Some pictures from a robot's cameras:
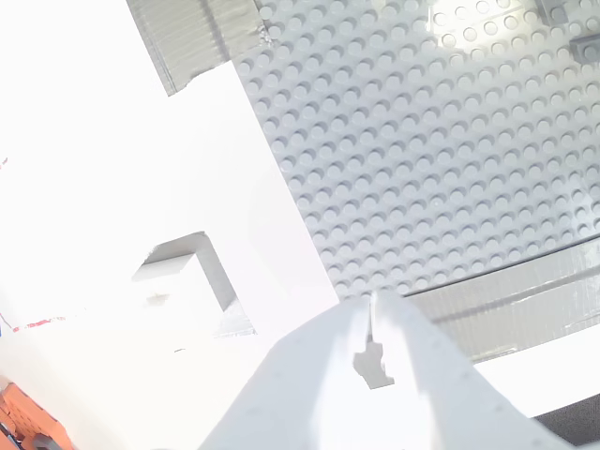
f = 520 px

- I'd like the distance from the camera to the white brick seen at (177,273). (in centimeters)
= 20.8
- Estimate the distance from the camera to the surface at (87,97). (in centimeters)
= 19.6
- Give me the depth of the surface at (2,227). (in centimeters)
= 23.5
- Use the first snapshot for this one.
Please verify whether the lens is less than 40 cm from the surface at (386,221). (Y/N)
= Y
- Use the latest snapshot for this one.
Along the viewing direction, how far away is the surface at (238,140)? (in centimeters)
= 19.5
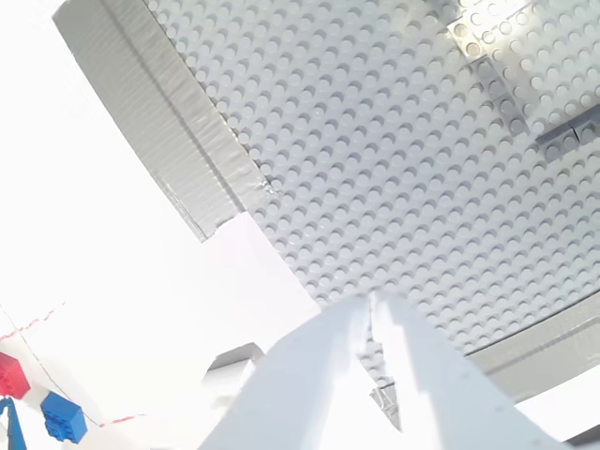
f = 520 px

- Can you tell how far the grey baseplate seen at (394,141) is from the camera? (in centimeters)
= 19.7
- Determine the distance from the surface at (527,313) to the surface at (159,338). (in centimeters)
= 19.5
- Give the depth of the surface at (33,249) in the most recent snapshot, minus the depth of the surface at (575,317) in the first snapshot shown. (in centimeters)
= 6.1
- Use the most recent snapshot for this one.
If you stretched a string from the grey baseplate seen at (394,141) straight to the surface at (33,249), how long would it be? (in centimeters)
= 22.4
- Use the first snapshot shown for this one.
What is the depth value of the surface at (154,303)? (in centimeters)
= 23.6
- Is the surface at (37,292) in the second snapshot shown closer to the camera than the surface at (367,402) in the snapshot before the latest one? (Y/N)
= N
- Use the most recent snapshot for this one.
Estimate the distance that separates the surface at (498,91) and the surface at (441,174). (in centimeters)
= 4.1
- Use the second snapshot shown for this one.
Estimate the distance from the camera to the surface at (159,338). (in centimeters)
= 26.7
